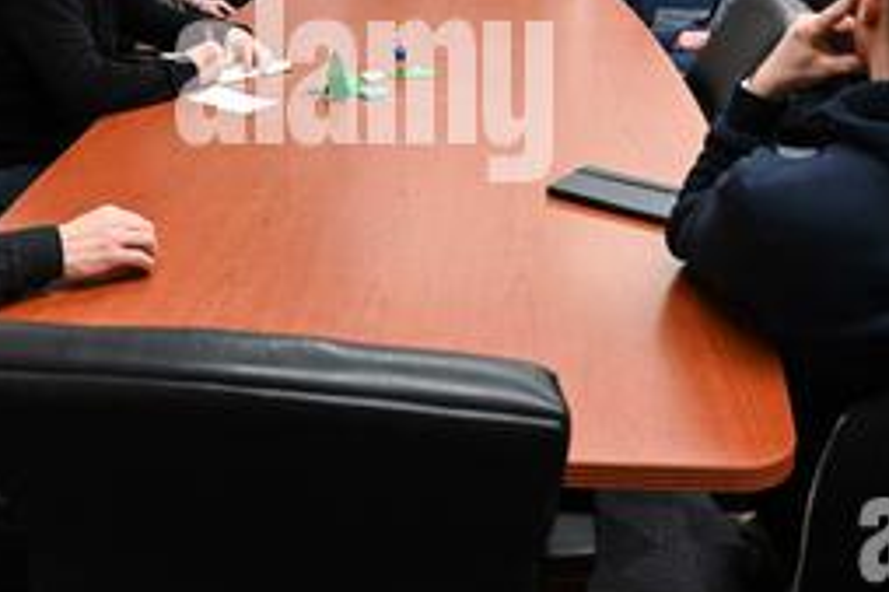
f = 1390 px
Find which of the conference table and the black jacket @ column 40, row 57 lies farther from the camera. black jacket
